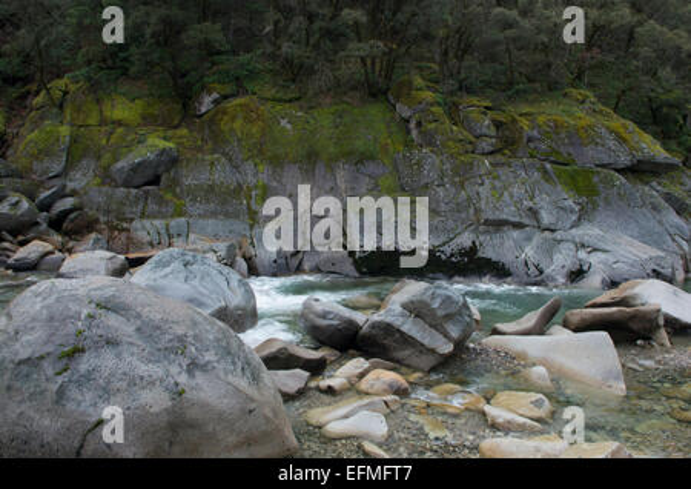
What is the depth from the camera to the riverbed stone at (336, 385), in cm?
559.4
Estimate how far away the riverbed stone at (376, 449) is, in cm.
411.3
